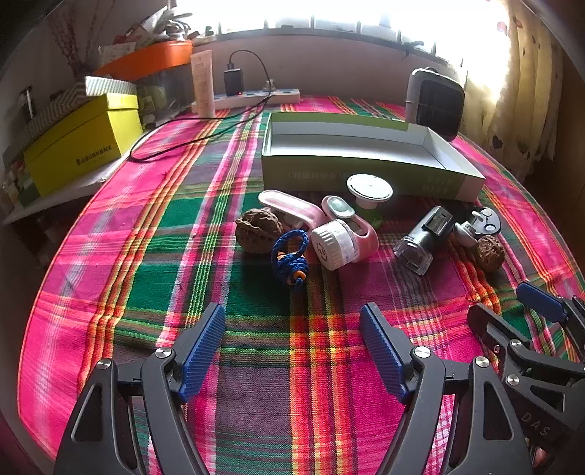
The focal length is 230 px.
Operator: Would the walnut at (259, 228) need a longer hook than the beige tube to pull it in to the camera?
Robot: no
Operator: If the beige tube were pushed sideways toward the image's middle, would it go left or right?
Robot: right
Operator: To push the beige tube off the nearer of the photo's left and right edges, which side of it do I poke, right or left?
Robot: right
